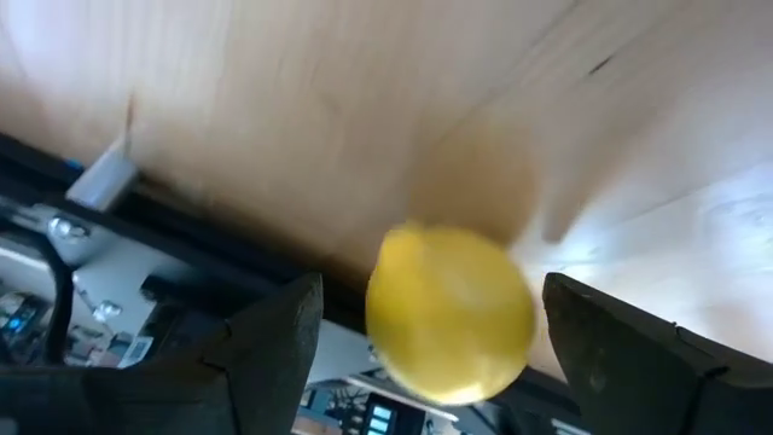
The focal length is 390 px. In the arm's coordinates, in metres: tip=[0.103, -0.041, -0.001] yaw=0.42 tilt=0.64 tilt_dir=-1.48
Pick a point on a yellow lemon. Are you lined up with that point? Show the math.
Yellow lemon: at (451, 315)
Going straight down, the gripper lands at: (426, 289)
Error right in the picture ≈ 0.006 m
Error up in the picture ≈ 0.011 m (measured parallel to the ground, though from here the point appears below the landing spot)
Picture right, in the arm's axes = (cos(yaw), sin(yaw)) = (cos(0.42), sin(0.42)) = (0.913, 0.408)
Picture up, in the arm's axes = (-sin(yaw), cos(yaw)) = (-0.408, 0.913)
Move = error right × picture right + error up × picture up = 0.006 × (0.913, 0.408) + 0.011 × (-0.408, 0.913) = (0.001, 0.012) m
Goal = tip + move = (0.103, -0.041) + (0.001, 0.012) = (0.104, -0.029) m
Length of the move = √(0.001² + 0.012²) = 0.012 m
Lined up (within 0.02 m)? 0.012 < 0.02, so yes
